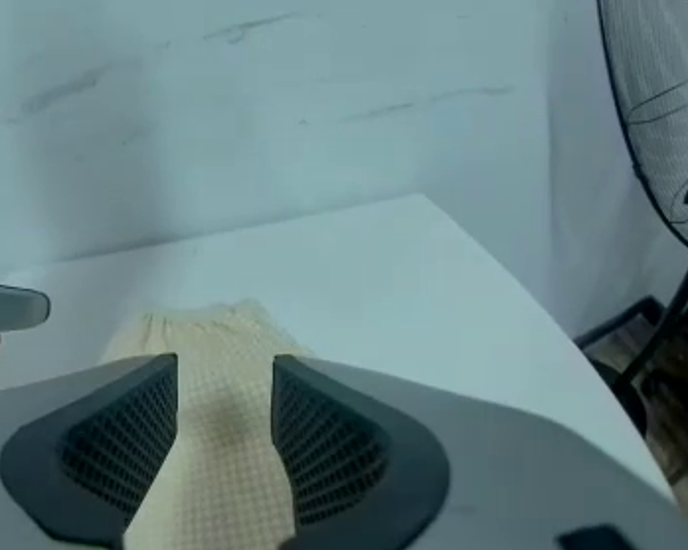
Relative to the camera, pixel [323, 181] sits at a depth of 0.431 m.
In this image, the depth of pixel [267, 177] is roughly 0.404 m.
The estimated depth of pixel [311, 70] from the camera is 0.336 m.
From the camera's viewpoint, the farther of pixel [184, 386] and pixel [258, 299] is pixel [258, 299].
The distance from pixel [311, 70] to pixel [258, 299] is 0.300 m.
